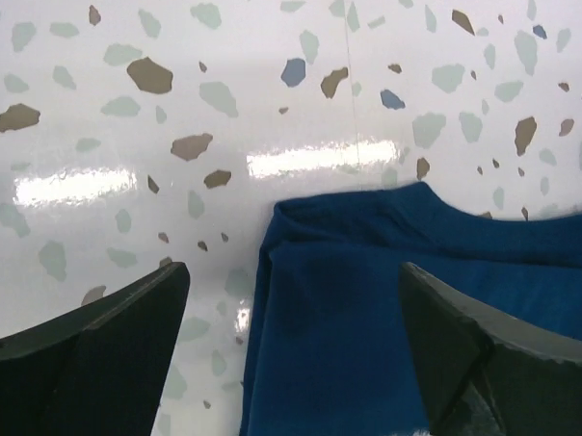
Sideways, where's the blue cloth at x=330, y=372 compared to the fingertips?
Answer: Right: 17 mm
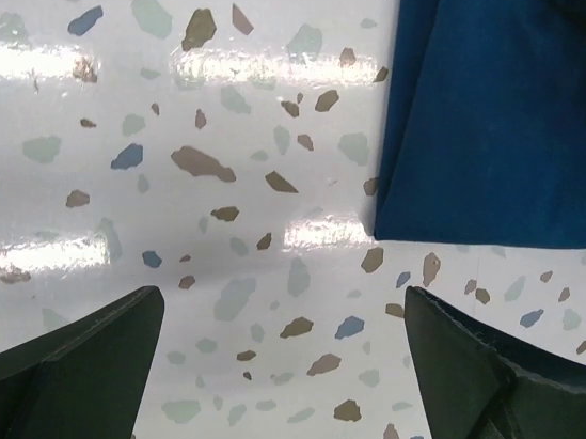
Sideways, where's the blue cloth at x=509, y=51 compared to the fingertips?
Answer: Right: 119 mm
